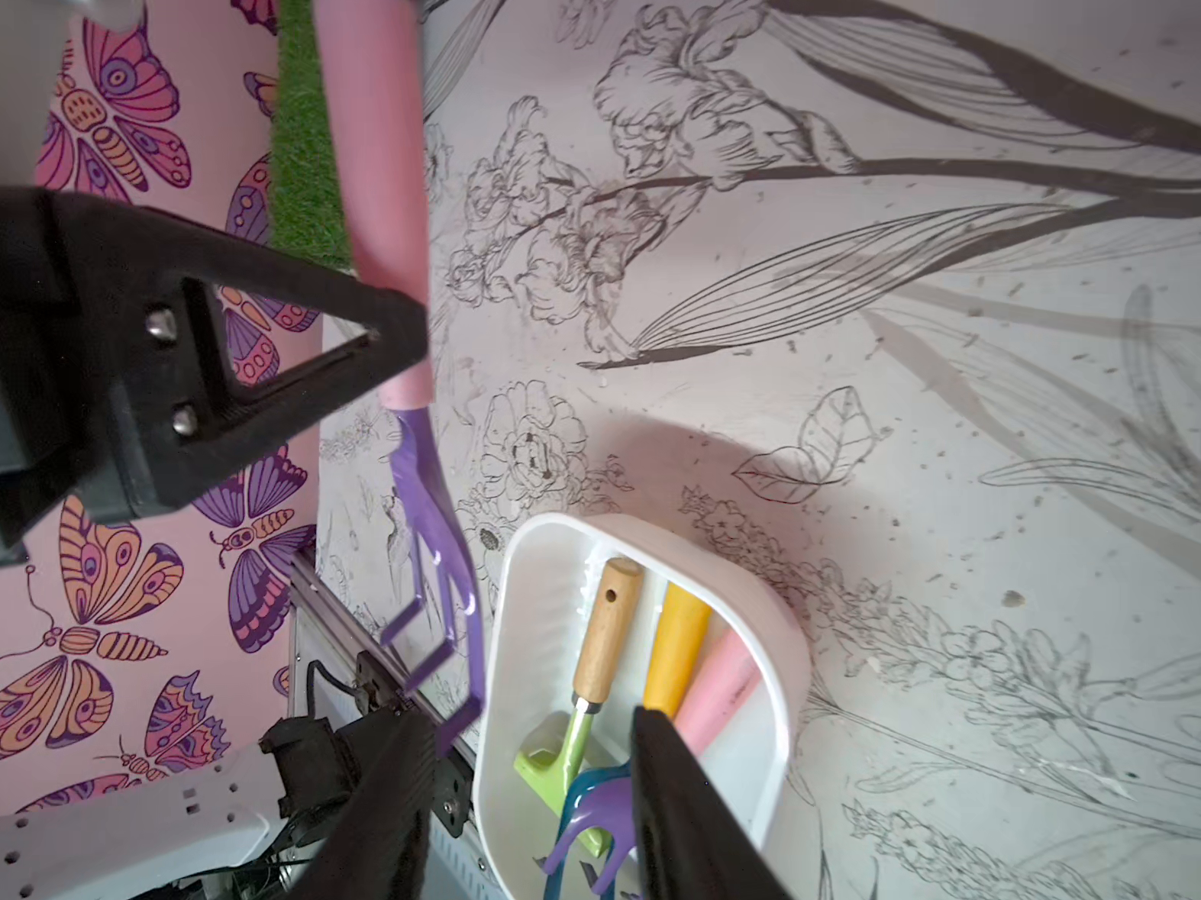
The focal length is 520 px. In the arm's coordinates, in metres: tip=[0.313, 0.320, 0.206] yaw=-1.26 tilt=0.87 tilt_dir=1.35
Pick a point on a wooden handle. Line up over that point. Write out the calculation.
Wooden handle: at (614, 608)
Going straight down, the gripper lands at: (848, 549)
Gap right in the picture ~ -0.111 m
Gap up in the picture ~ -0.048 m
Picture right, in the arm's axes = (cos(yaw), sin(yaw)) = (cos(-1.26), sin(-1.26)) = (0.306, -0.952)
Picture up, in the arm's axes = (-sin(yaw), cos(yaw)) = (0.952, 0.306)
Move = gap right * picture right + gap up * picture up = -0.111 * (0.306, -0.952) + (-0.048) * (0.952, 0.306) = (-0.080, 0.091) m
New position = tip + move = (0.313, 0.320) + (-0.080, 0.091) = (0.233, 0.411) m
Distance to move = sqrt((-0.080)**2 + 0.091**2) = 0.121 m
Lined up before the move (within 0.02 m)? 0.121 >= 0.02, so no
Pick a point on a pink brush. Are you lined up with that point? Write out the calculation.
Pink brush: at (725, 682)
Going straight down, the gripper lands at: (848, 549)
Gap right in the picture ~ -0.041 m
Gap up in the picture ~ -0.062 m
Picture right, in the arm's axes = (cos(yaw), sin(yaw)) = (cos(-1.26), sin(-1.26)) = (0.306, -0.952)
Picture up, in the arm's axes = (-sin(yaw), cos(yaw)) = (0.952, 0.306)
Move = gap right * picture right + gap up * picture up = -0.041 * (0.306, -0.952) + (-0.062) * (0.952, 0.306) = (-0.072, 0.020) m
New position = tip + move = (0.313, 0.320) + (-0.072, 0.020) = (0.241, 0.340) m
Distance to move = sqrt((-0.072)**2 + 0.020**2) = 0.075 m
Lined up (within 0.02 m)? 0.075 >= 0.02, so no
